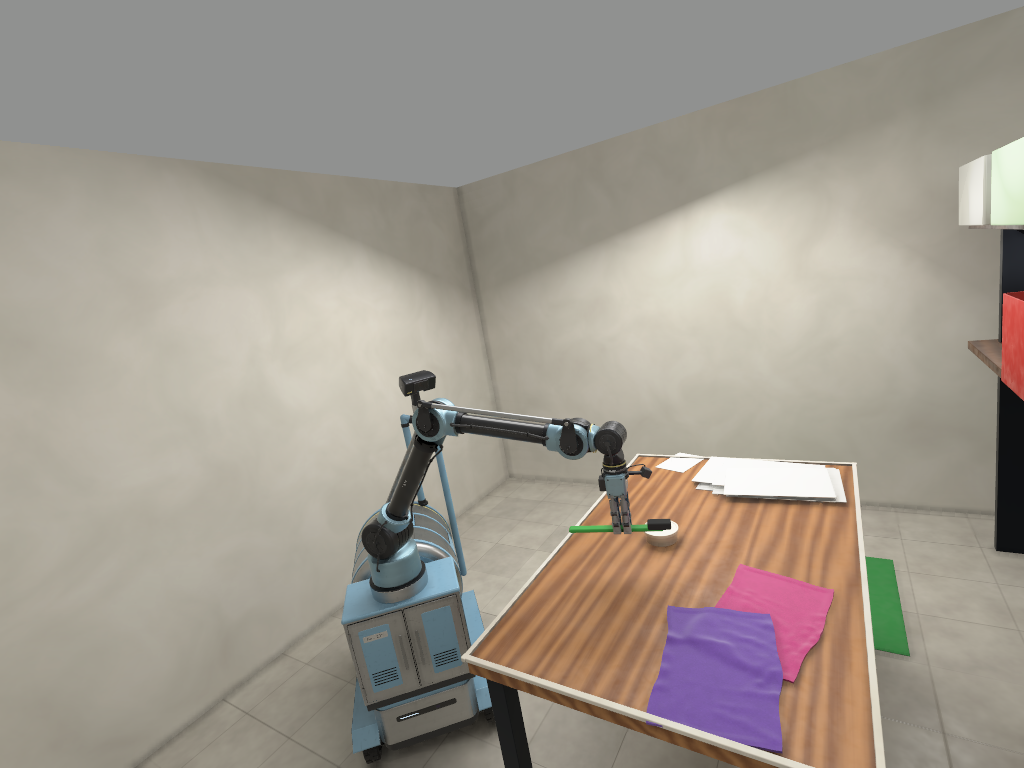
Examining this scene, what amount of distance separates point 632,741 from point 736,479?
97.0 cm

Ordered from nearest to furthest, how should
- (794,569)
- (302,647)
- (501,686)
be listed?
1. (501,686)
2. (794,569)
3. (302,647)

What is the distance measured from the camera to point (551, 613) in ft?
4.290

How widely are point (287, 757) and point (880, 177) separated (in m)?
3.669

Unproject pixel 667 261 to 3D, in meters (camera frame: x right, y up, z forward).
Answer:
(0.968, 0.763, 3.135)

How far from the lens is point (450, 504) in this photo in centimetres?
235.9

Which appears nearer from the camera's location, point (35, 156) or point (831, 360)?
point (35, 156)

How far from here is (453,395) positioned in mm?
3680

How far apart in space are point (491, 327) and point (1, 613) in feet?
9.855

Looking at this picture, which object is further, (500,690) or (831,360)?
(831,360)

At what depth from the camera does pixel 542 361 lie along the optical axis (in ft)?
12.442

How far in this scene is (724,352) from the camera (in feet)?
10.161

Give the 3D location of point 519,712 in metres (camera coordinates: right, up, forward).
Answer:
(0.019, -0.813, 1.247)

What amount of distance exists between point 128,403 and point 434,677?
1.589 metres

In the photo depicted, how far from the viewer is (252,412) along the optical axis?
241.9 cm

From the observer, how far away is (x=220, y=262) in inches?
91.28

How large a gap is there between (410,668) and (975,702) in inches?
73.83

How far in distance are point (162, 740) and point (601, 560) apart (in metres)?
2.009

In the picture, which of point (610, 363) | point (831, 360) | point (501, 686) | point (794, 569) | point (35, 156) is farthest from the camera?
point (610, 363)

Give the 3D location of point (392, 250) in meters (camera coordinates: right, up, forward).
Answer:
(-0.765, 0.855, 3.224)

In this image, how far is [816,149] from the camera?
260.7 cm

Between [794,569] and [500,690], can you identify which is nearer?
[500,690]

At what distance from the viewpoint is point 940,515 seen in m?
2.690
